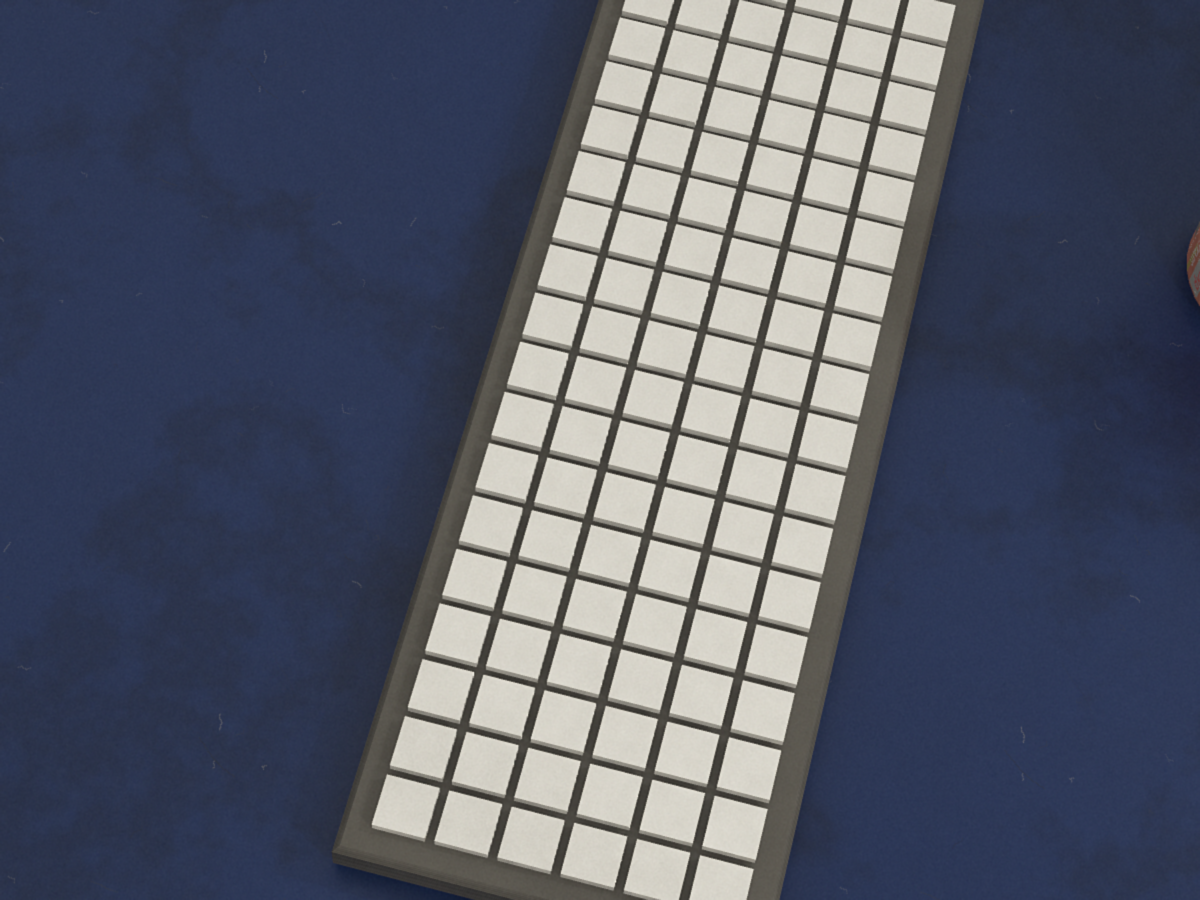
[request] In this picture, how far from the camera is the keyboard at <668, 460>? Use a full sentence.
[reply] The distance between the lens and the keyboard at <668, 460> is 82.5 centimeters.
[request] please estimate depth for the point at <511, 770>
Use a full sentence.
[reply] The depth of the point at <511, 770> is 77.3 centimeters.
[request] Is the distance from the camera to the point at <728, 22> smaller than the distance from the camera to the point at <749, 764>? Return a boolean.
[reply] false
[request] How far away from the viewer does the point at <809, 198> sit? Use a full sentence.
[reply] The estimated depth of the point at <809, 198> from the camera is 86.9 centimeters.
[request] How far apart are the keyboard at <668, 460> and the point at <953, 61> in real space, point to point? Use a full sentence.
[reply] The 3D distance between the keyboard at <668, 460> and the point at <953, 61> comes to 18.6 centimeters.
